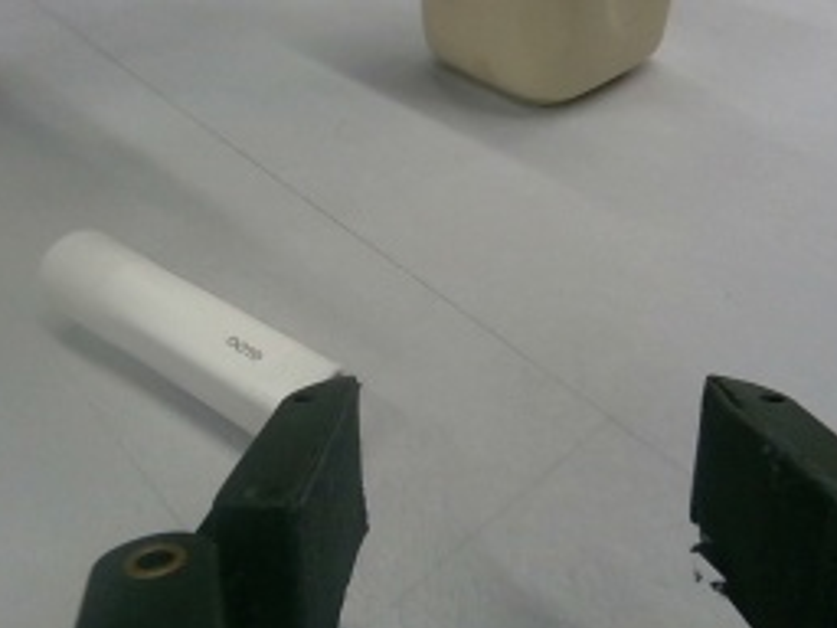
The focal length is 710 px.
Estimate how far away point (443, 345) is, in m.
0.19
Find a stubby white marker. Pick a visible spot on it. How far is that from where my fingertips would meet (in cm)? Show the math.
Where the fingertips would meet: pixel (522, 433), depth ≈ 11.2 cm
Stubby white marker: pixel (223, 354), depth ≈ 16.2 cm
Forward = object depth − fingertip depth = 16.2 − 11.2 = 5.0 cm
Right of the fingertips ≈ -6.4 cm
Down from the fingertips ≈ -1.5 cm
Distance = √(forward² + right² + down²) = √(5.0² + (-6.4)² + (-1.5)²) = 8.3 cm
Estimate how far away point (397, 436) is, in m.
0.17
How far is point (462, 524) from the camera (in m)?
0.16
